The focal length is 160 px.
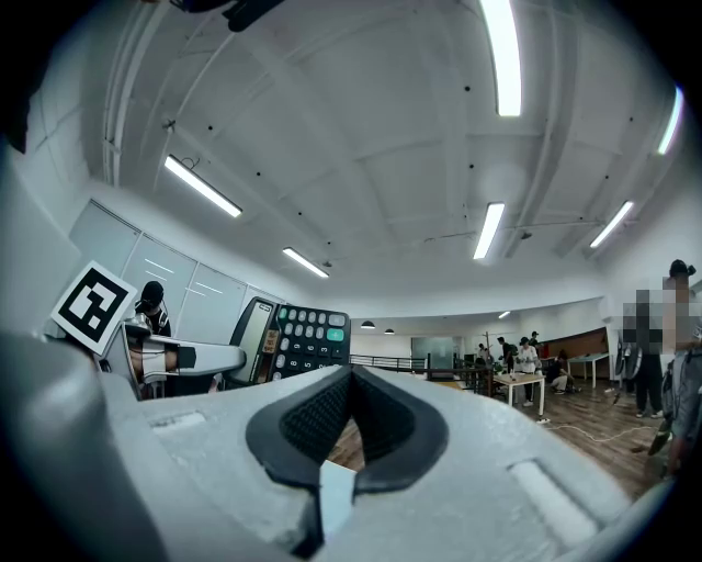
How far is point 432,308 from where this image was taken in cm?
360.5

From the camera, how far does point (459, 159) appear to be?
172.3 centimetres

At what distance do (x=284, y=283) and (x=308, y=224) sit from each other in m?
1.688

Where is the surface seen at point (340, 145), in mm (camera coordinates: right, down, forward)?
(-158, -1880, 1874)

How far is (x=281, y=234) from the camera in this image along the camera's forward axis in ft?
11.595

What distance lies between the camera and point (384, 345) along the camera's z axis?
7.081m

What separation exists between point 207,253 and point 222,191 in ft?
3.894

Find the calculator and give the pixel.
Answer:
(302, 344)

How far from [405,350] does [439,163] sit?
21.727 ft

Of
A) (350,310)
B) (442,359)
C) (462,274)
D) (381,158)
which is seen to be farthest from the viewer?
(442,359)

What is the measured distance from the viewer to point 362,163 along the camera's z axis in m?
2.088

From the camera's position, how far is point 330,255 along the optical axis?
4.322 meters

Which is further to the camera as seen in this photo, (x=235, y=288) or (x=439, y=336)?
(x=439, y=336)

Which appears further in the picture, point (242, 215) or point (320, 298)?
point (320, 298)

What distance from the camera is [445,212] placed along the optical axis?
2.626m

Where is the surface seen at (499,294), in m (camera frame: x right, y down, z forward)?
(3.325, 0.251, 3.020)

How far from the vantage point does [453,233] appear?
3010 millimetres

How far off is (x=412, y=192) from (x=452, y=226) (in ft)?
3.705
